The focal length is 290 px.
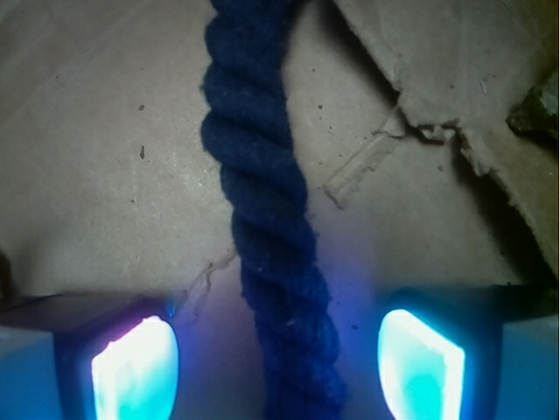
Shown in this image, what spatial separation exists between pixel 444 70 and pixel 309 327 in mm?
69

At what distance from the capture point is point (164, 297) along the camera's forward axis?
0.065 meters

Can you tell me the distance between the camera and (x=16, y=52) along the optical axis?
63 mm

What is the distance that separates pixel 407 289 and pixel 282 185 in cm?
3.9

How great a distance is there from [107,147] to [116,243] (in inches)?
0.89

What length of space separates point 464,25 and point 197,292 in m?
0.095

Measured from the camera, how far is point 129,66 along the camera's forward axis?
66 millimetres

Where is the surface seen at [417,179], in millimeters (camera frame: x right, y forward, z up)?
(37, 69, 8)

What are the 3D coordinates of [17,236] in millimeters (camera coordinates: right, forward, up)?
(-59, 64, -5)

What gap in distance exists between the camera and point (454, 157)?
70 millimetres

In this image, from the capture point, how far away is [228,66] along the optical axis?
68 millimetres

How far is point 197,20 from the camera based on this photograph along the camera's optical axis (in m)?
0.068

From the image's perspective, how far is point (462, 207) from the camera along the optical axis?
0.229 feet

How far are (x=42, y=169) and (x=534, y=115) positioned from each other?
11.7 cm

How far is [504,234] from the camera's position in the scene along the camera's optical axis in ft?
0.229

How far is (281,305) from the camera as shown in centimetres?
6.3

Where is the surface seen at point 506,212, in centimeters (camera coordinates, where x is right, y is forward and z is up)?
(6.2, 7.0, 0.0)

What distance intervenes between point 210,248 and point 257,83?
0.132ft
